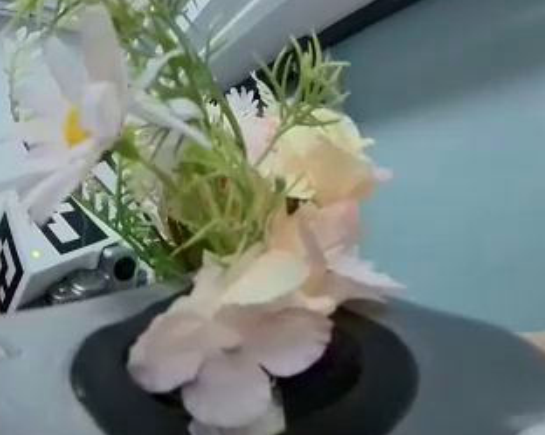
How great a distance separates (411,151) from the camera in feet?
2.96

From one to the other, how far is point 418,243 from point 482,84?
581 millimetres

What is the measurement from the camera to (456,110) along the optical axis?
2.483ft

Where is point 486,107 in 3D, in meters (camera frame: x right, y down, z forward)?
(0.699, -0.304, 0.685)

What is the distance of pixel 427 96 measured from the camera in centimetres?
82.2

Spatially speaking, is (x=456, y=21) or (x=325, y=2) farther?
(x=325, y=2)

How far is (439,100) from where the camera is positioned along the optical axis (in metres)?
0.79

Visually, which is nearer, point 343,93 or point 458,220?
point 458,220

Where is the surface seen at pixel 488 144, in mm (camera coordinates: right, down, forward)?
(690, -189, 706)

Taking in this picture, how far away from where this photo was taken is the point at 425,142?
2.824ft

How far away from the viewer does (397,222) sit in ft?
3.23

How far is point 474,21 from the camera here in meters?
0.63

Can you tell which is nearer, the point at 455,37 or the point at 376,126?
the point at 455,37

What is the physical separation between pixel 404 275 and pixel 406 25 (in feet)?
3.15

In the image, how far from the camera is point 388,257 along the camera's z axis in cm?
102.2

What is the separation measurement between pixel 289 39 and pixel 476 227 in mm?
1105

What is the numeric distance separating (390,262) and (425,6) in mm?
995
